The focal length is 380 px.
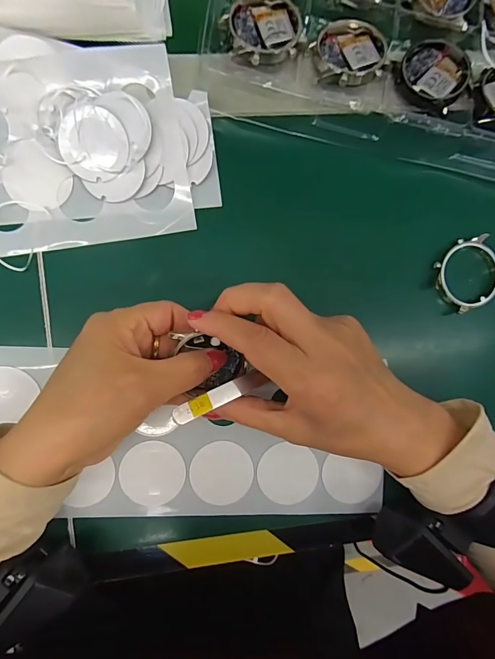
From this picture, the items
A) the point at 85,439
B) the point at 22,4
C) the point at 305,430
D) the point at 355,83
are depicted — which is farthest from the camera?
the point at 355,83

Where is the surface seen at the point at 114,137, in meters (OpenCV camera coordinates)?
(-0.083, -0.114, 0.250)

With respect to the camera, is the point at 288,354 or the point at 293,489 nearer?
the point at 288,354

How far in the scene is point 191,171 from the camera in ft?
0.866

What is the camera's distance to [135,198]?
0.260 metres

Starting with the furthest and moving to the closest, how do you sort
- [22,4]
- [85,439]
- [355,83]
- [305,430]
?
[355,83] → [22,4] → [305,430] → [85,439]

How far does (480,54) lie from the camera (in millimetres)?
297

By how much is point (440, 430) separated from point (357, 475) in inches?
2.74

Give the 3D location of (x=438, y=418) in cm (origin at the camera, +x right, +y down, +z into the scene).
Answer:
(11.2, 5.5, 22.7)

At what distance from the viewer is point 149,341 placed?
0.213 m

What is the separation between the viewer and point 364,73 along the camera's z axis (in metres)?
0.278

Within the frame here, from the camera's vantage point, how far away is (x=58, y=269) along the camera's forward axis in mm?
250

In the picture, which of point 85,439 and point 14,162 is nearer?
point 85,439

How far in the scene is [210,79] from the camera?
262mm

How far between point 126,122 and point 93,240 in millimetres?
73

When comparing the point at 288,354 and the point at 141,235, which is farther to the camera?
the point at 141,235

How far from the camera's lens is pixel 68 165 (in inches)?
9.74

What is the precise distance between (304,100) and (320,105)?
1.2 centimetres

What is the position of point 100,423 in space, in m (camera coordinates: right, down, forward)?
(-0.071, 0.047, 0.177)

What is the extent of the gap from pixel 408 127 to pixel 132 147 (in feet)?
0.613

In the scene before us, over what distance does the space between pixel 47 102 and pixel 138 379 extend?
0.606 ft

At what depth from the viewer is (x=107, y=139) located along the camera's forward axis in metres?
0.249

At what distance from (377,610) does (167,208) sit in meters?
0.412
